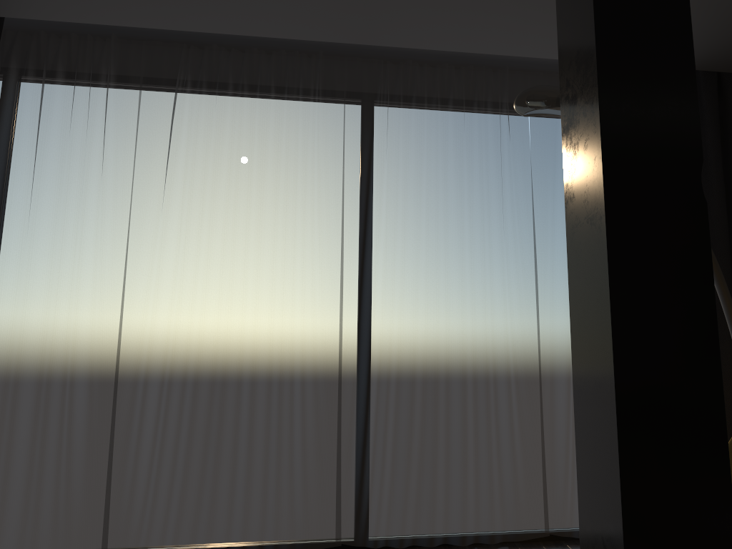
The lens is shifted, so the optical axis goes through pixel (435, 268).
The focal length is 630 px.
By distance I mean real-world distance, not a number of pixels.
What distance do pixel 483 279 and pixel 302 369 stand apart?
1092 mm

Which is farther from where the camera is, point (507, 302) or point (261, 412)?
point (507, 302)

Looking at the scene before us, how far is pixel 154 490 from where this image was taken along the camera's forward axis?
9.99 ft

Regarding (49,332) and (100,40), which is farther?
(100,40)

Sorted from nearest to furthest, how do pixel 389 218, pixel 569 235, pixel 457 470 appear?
pixel 569 235
pixel 457 470
pixel 389 218

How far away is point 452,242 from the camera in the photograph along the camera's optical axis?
355 centimetres

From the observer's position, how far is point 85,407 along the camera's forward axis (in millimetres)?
3083

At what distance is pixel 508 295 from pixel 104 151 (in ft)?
7.52

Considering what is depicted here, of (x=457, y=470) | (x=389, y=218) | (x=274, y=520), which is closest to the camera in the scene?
(x=274, y=520)

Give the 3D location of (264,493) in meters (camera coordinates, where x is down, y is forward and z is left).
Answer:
(1.13, 3.16, 0.86)

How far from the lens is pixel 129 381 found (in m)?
3.14

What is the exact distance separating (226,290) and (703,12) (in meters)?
2.68

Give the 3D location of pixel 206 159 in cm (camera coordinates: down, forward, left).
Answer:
(-60, 343, 124)

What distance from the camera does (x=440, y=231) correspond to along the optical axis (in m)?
3.54

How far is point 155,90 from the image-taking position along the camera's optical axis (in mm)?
3406

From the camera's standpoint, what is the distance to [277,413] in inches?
126

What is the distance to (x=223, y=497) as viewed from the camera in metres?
3.11

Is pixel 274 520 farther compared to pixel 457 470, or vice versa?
pixel 457 470

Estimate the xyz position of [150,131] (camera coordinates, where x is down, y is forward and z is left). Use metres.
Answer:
(-0.73, 3.36, 1.52)

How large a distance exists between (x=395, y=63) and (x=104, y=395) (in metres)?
2.38

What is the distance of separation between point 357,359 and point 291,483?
0.70 m

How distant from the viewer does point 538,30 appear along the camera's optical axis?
302cm

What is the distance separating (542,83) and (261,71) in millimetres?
1647
